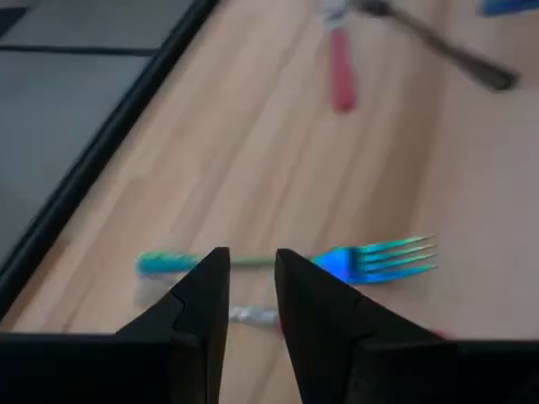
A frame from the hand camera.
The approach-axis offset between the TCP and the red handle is 9 inches.
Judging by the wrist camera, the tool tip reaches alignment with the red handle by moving up.
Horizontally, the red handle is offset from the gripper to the right.
